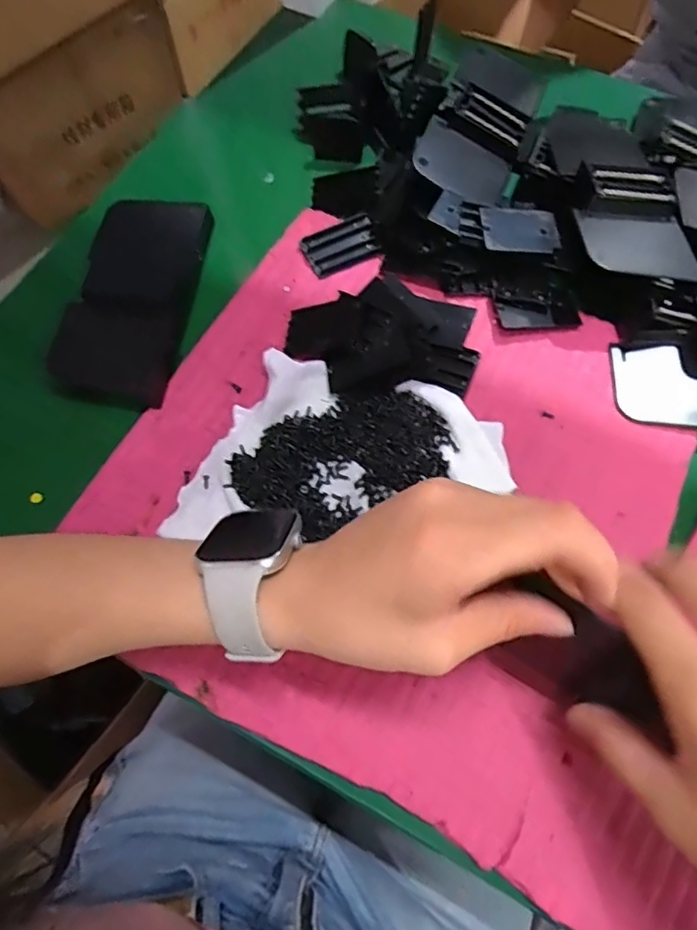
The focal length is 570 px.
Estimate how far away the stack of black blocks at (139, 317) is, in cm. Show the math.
Edge pixels: (156, 201), (100, 403)
True size: about 14.3 cm
Apparent size = sqrt((156 - 100)^2 + (403 - 201)^2) = 210 px
Depth = focal length * true size / apparent size = 570 * 14.3 / 210 = 38.8 cm
